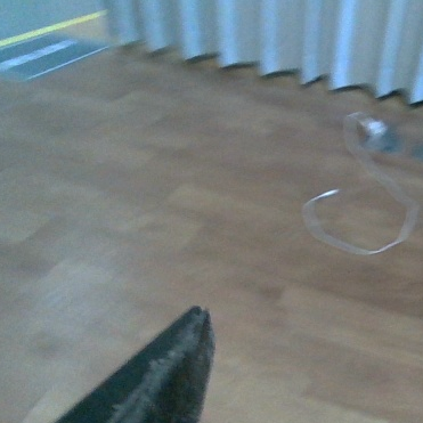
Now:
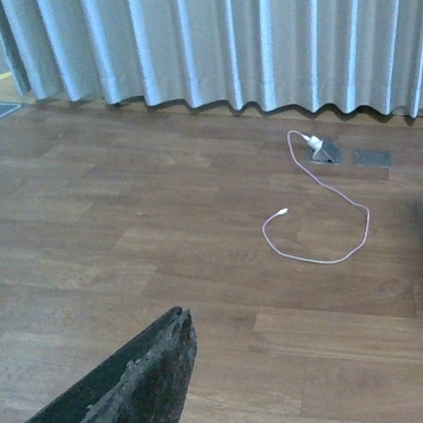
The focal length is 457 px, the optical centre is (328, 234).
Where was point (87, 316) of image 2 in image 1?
[132, 260]
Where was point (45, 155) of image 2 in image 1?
[120, 99]
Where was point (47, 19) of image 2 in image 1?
out of view
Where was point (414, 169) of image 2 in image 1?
out of view
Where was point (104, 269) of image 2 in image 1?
[154, 219]
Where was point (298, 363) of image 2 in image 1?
[313, 343]
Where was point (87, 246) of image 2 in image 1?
[143, 194]
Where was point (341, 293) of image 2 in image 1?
[369, 285]
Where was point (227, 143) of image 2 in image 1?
[290, 114]
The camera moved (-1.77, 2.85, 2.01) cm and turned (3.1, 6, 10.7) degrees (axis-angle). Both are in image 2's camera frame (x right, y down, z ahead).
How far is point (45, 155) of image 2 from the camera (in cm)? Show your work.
In image 1: (120, 99)
Lens distortion: small
Without the rotation = (120, 99) rotated by (-3.1, -6, -10.7) degrees = (42, 165)
Shift in y = 165 - 155 = 10 px
Pixels from centre = 165 - 234 = -69 px
Depth = (focal length * move down - pixels from centre * move ahead) / shift = (457 * 2.85 - (-69) * 2.01) / 10 = (1302.45 - (-138.69)) / 10 = 1441.14 / 10 = 144.1 cm
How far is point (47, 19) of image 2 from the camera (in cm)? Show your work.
In image 1: out of view, so can't triangulate
Depth by eye ≈ 160.1 cm
